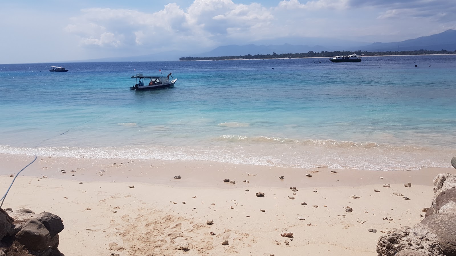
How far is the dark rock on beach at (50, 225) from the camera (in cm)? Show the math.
Edge pixels: (42, 212), (59, 232)
Real size ≈ 29.3 cm
Apparent size = √((59 - 42)² + (232 - 212)²) = 26 px
Focal length ≈ 320 px
Distance from the camera = focal length · real size / apparent size = 320 · 29.3 / 26 = 360.6 cm
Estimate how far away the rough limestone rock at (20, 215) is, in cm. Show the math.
Edge pixels: (11, 218), (34, 213)
Real size ≈ 25.9 cm
Apparent size = √((34 - 11)² + (218 - 213)²) = 24 px
Distance from the camera = focal length · real size / apparent size = 320 · 25.9 / 24 = 345.3 cm
